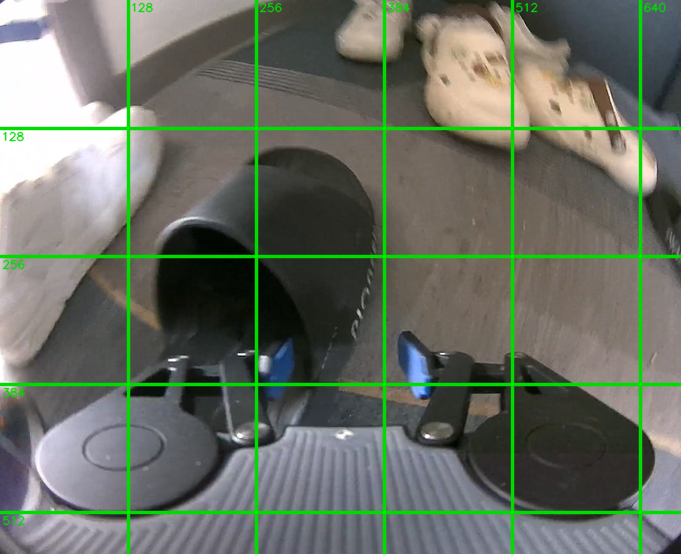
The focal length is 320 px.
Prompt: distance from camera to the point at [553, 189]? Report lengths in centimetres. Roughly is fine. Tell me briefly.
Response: The camera depth at the point at [553, 189] is 27 cm.

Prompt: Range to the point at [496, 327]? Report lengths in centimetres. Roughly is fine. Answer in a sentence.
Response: The camera sees the point at [496, 327] at a depth of 21 cm.

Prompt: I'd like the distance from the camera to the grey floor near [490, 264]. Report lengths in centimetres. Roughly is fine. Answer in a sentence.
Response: Relative to the camera, the grey floor near [490, 264] sits at a depth of 23 cm.

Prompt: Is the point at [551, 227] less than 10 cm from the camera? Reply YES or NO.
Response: NO

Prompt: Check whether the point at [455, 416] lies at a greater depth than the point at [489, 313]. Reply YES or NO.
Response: NO

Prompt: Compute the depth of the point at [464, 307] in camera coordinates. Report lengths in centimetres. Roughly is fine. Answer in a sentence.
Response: The point at [464, 307] has a depth from the camera of 21 cm.

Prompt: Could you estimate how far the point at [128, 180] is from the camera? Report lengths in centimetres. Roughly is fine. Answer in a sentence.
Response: The camera is separated from the point at [128, 180] by 23 cm.

